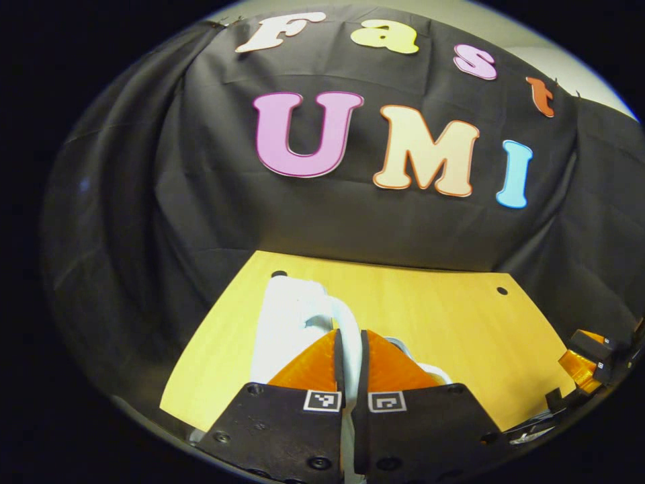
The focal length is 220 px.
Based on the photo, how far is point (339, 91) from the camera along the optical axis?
0.46m

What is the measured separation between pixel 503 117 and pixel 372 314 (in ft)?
2.94

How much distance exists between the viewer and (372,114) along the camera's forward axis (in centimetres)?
49.7

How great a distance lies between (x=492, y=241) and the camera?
690 mm

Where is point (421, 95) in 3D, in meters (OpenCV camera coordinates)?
(0.266, -0.496, 0.442)

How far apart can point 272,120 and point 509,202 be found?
894mm

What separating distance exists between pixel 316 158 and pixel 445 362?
0.73 metres

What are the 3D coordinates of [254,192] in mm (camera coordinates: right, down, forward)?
(-222, -179, 657)

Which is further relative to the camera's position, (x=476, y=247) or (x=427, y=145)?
(x=476, y=247)

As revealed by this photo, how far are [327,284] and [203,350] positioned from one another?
0.46 meters

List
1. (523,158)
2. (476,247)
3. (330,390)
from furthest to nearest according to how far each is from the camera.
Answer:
(476,247), (523,158), (330,390)

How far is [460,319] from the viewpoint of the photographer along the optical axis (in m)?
0.54

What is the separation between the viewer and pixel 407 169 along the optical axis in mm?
582

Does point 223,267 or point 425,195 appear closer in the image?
point 425,195

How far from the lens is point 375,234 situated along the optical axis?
72.5 centimetres

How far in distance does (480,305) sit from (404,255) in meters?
0.37

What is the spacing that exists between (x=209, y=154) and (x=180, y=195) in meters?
0.21

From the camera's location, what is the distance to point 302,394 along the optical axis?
0.204ft

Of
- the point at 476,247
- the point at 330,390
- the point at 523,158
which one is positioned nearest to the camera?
the point at 330,390

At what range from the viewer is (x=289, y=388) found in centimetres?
6.7

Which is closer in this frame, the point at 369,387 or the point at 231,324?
the point at 369,387

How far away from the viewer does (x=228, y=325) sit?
0.51 m

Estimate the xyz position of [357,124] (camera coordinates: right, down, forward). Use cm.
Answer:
(8.4, -37.6, 51.8)
